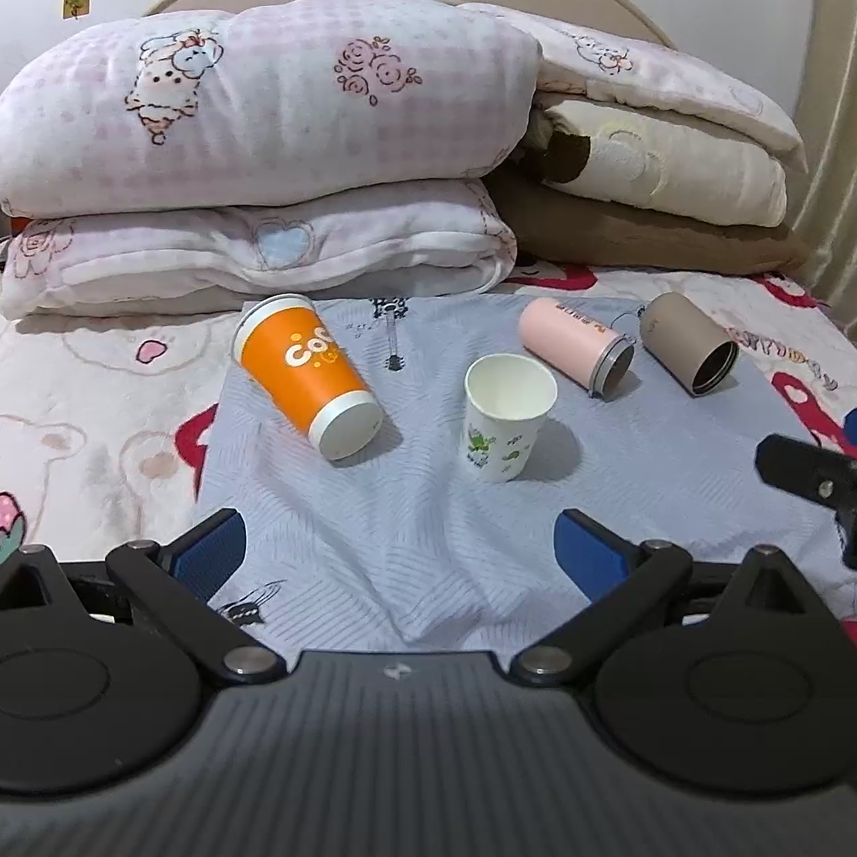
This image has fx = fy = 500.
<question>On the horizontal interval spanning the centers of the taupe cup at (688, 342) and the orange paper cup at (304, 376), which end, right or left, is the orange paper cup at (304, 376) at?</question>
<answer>left</answer>
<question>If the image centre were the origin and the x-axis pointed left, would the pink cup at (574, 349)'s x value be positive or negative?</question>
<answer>negative</answer>
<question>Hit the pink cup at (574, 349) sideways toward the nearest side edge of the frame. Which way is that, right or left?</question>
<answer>right</answer>
